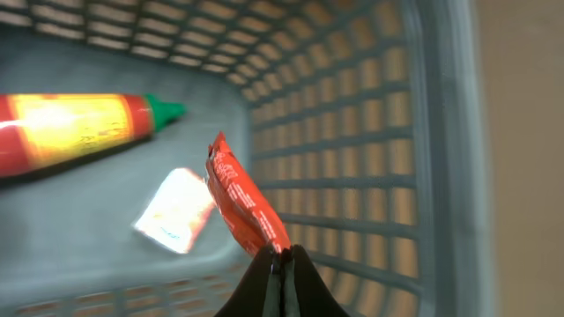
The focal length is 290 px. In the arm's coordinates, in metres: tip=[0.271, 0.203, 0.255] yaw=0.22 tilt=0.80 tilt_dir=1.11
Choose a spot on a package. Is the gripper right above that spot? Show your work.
Package: pixel (171, 223)
Spot straight below the gripper: (154, 216)
Error right in the picture ~ 0.017 m
Error up in the picture ~ -0.008 m
Picture right, in the arm's axes = (cos(yaw), sin(yaw)) = (cos(0.22), sin(0.22)) = (0.976, 0.218)
Picture up, in the arm's axes = (-sin(yaw), cos(yaw)) = (-0.218, 0.976)
Move = error right * picture right + error up * picture up = 0.017 * (0.976, 0.218) + (-0.008) * (-0.218, 0.976) = (0.018, -0.004) m
New position = tip + move = (0.271, 0.203) + (0.018, -0.004) = (0.289, 0.199) m
Length of the move = sqrt(0.018**2 + (-0.004)**2) = 0.018 m
Lined up (within 0.02 m)? 0.018 < 0.02, so yes
